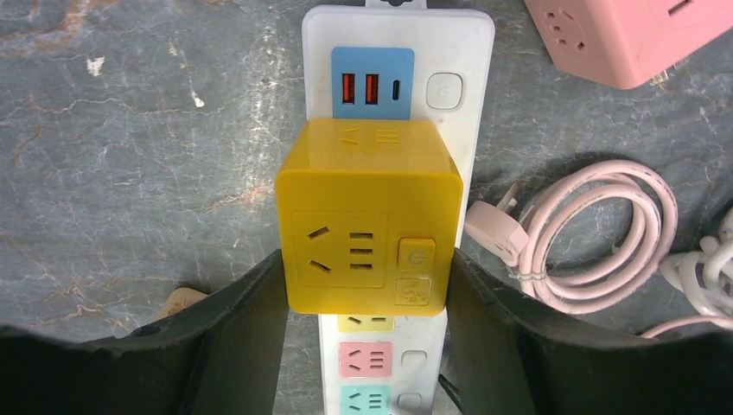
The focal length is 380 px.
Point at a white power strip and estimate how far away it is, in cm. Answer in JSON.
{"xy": [380, 367], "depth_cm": 24.1}
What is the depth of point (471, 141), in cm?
16.8
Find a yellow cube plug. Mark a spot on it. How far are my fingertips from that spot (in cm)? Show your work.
Where the fingertips would meet: pixel (367, 255), depth ≈ 14.9 cm
Yellow cube plug: pixel (370, 185), depth ≈ 11.3 cm
Ahead = object depth − fingertip depth = 11.3 − 14.9 = -3.6 cm
Right of the fingertips ≈ 0.1 cm
Down from the fingertips ≈ -2.6 cm
Total distance = √(ahead² + right² + down²) = √((-3.6)² + 0.1² + (-2.6)²) = 4.4 cm
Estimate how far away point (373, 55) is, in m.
0.148
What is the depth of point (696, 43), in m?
0.128
